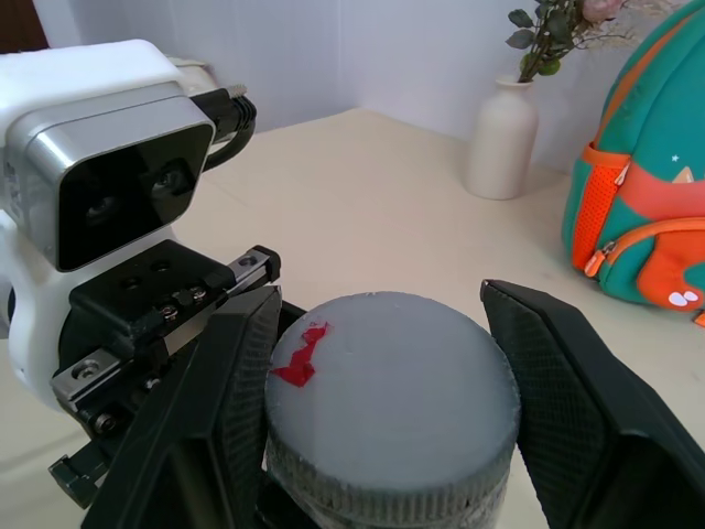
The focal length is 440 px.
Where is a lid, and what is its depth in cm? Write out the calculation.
Position in the image: (391, 398)
Edges: (266, 410), (519, 410)
Apparent span = 519 - 266 = 253 px
True span ~ 4.5 cm
Depth = focal length * true span / apparent span = 440 * 4.5 / 253 = 7.8 cm
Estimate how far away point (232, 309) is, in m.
0.085
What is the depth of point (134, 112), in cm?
10.0
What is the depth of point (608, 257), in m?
0.363
